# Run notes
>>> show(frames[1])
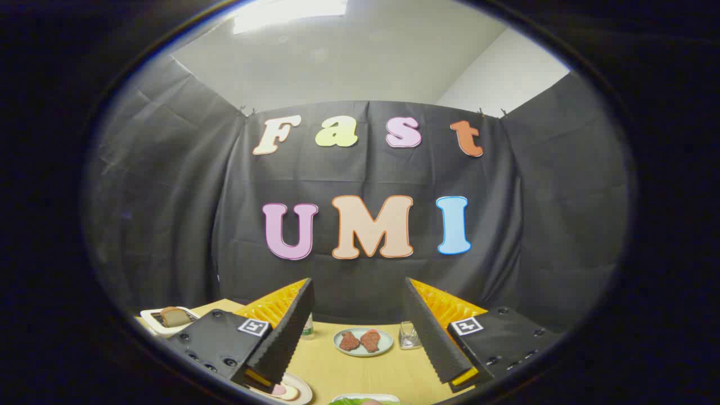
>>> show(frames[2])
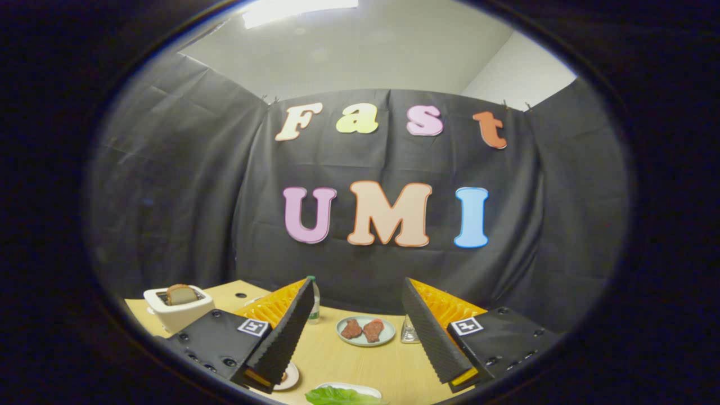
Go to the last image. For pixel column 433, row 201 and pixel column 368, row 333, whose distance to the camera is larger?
pixel column 433, row 201
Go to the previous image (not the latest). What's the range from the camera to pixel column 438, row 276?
~27.9 in
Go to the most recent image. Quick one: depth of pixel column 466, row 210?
~26.9 in
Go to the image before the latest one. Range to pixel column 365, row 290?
~28.5 in
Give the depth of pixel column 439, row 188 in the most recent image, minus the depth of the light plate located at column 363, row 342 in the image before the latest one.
9.7 in
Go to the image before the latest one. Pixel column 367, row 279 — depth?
~28.7 in
